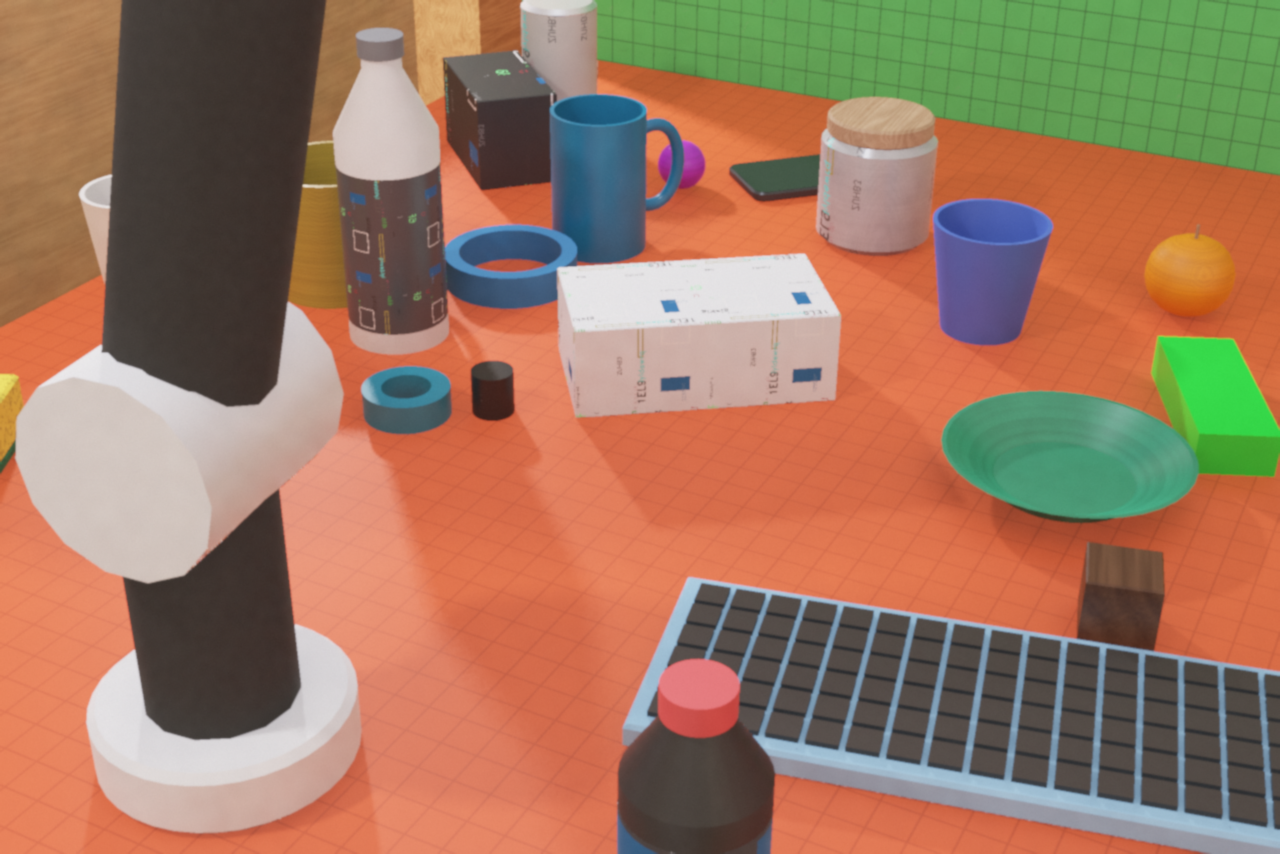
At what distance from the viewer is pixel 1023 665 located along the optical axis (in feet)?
2.812

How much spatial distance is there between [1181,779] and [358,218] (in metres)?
0.628

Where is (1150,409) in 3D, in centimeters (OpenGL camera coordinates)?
(33.1, 1.1, -111.6)

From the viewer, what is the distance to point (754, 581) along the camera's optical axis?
3.095 ft

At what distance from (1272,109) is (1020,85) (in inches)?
8.55

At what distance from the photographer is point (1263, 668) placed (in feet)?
2.885

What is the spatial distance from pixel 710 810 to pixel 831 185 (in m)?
0.761

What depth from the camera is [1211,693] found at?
32.84 inches

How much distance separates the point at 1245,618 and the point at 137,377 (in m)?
0.586

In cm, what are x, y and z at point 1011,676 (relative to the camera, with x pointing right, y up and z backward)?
(18.2, -12.3, -84.6)

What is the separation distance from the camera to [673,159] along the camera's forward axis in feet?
4.377

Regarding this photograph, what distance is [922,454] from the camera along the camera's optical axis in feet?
3.491

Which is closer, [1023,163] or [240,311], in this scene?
[240,311]

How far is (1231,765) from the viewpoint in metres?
0.792

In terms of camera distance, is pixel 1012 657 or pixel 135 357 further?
pixel 1012 657

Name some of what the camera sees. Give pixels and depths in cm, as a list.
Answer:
- cup (987, 271): 115.7 cm
- jar (876, 176): 128.7 cm

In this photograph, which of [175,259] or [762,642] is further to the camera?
[762,642]

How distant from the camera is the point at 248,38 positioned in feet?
1.967
